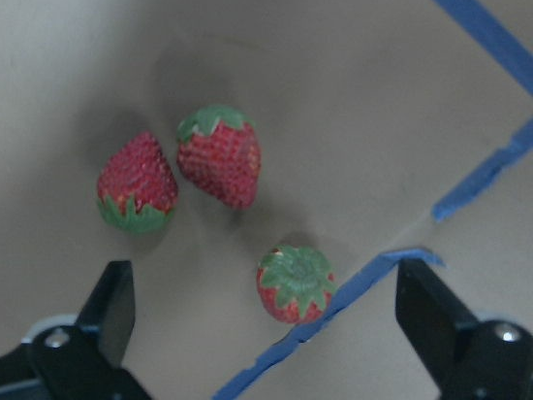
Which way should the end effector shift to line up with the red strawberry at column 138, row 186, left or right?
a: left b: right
a: left
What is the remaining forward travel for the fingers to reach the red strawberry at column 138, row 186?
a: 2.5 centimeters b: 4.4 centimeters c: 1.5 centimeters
c: 1.5 centimeters
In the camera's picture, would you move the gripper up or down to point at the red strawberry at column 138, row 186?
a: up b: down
a: up
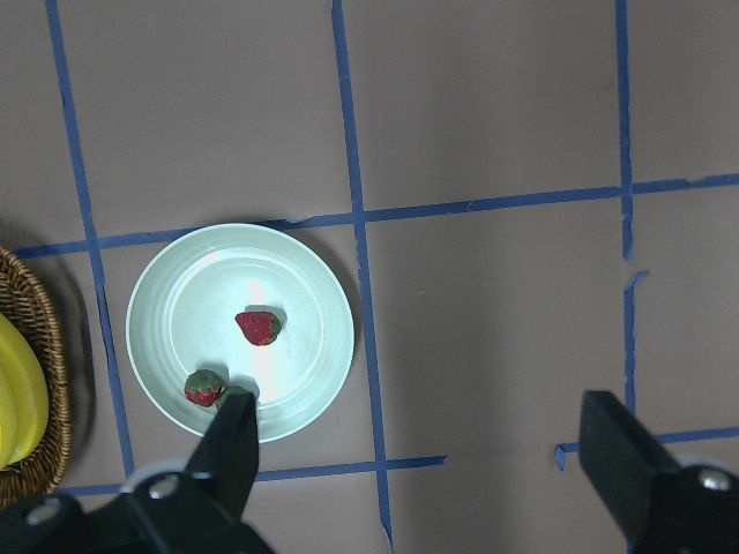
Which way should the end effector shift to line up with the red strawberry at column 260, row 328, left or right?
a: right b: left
b: left
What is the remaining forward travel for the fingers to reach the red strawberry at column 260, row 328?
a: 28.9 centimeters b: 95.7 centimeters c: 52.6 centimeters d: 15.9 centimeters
a: 28.9 centimeters
